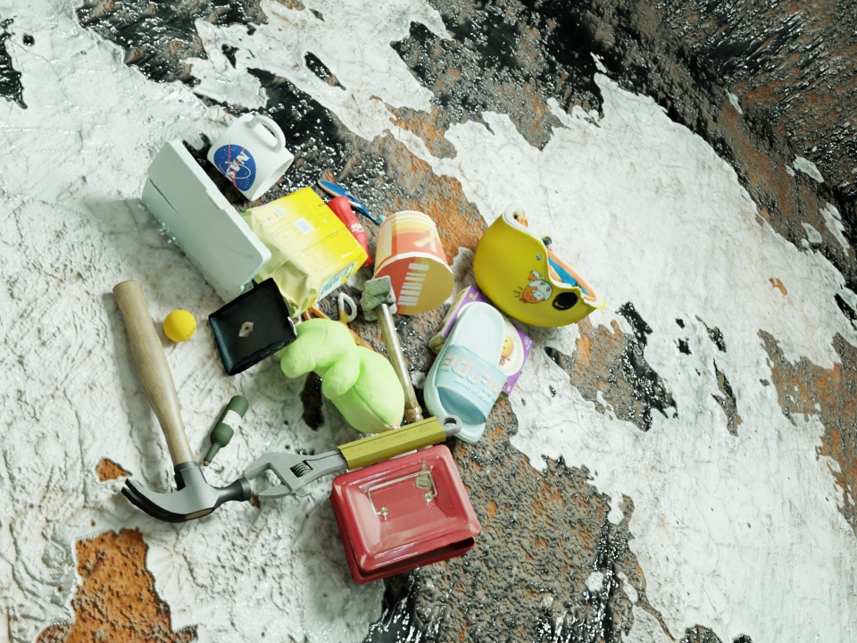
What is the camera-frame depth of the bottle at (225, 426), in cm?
99.3
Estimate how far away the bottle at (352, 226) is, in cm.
128.5
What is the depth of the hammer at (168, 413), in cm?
95.8
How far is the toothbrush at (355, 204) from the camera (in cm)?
133.9
